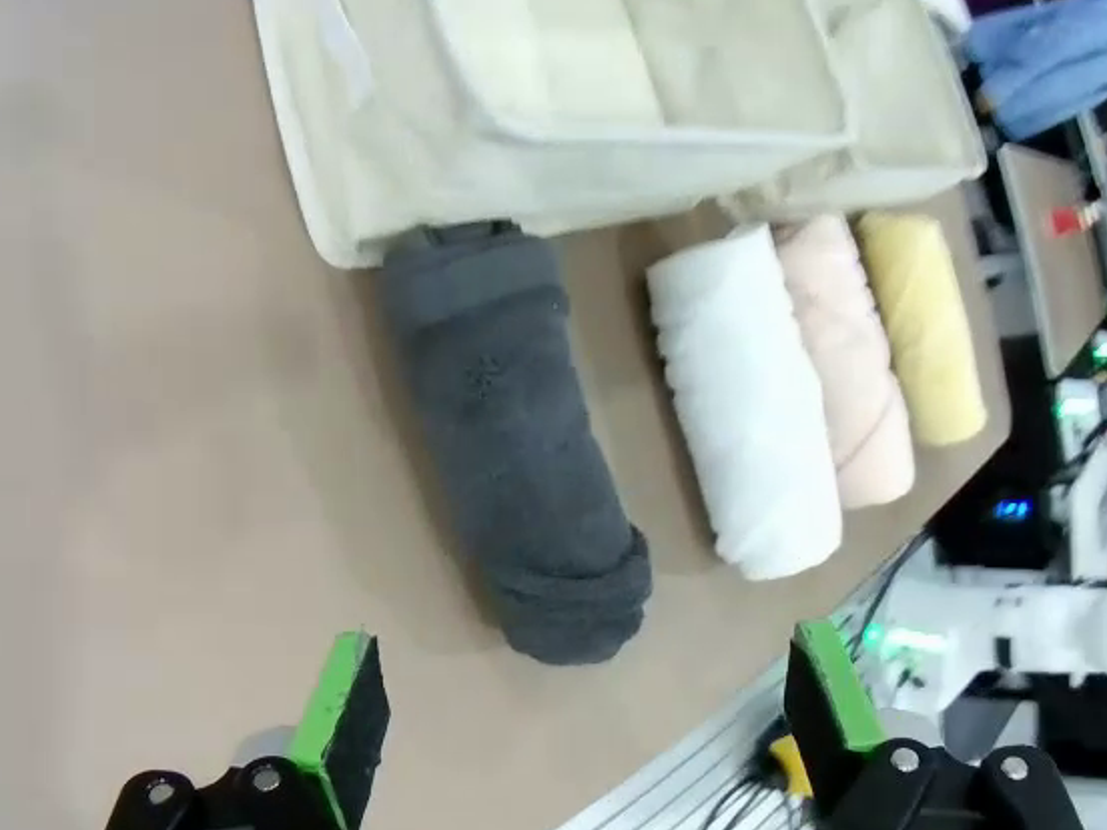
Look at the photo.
### Would the grey towel seen at (516, 444) go between two walls 10 centimetres apart? Yes or no?
Yes

### Longest side of the grey towel seen at (516, 444) — how long? No need to be exact. Spell it out.
Twenty centimetres

